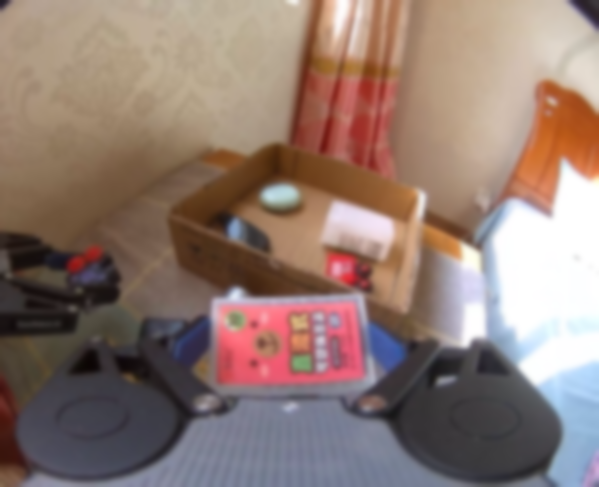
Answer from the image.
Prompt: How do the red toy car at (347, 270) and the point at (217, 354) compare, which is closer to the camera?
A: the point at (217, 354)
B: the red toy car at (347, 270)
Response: A: the point at (217, 354)

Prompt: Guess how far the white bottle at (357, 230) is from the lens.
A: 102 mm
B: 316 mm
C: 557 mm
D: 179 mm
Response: B: 316 mm

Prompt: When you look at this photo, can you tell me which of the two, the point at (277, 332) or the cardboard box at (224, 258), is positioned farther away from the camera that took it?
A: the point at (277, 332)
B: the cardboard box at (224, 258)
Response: B: the cardboard box at (224, 258)

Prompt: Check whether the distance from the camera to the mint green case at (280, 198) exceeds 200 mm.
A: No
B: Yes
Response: B: Yes

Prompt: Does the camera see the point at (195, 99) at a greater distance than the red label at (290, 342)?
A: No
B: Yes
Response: B: Yes

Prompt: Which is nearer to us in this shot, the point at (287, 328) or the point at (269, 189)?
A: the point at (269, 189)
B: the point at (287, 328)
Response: B: the point at (287, 328)

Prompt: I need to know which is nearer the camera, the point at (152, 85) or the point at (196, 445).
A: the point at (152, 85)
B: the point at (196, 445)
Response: B: the point at (196, 445)

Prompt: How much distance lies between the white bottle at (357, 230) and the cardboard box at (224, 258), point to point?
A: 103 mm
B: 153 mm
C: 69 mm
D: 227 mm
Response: B: 153 mm

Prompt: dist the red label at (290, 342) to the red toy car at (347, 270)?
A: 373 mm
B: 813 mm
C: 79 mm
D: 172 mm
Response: D: 172 mm

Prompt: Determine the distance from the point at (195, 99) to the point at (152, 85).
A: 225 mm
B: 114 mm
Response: B: 114 mm

